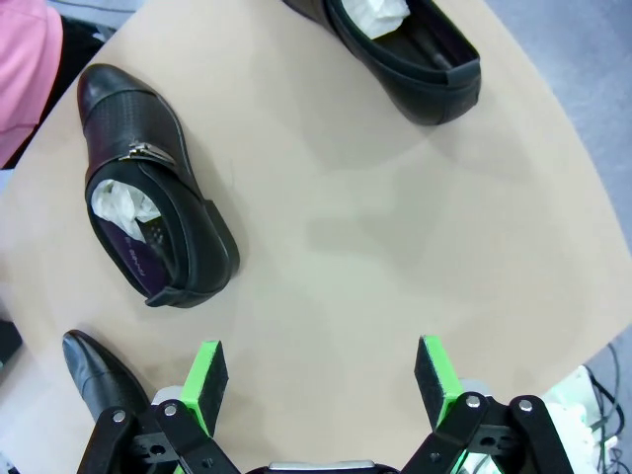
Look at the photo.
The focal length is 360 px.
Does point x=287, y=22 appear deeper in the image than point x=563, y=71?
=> no
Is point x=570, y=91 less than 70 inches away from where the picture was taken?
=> yes
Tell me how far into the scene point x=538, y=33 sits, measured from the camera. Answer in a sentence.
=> The camera's distance to point x=538, y=33 comes out to 39.4 inches.
